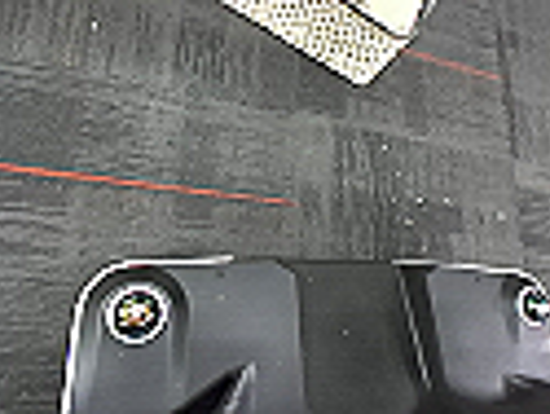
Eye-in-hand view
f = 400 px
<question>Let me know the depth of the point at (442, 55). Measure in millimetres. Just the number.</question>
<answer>1040</answer>
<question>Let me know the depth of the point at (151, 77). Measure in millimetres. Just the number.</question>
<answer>759</answer>
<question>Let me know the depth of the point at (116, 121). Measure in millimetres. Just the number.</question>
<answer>716</answer>
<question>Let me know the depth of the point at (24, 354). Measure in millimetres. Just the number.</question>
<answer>585</answer>
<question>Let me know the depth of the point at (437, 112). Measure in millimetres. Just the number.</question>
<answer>982</answer>
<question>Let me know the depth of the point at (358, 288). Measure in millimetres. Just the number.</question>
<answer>530</answer>
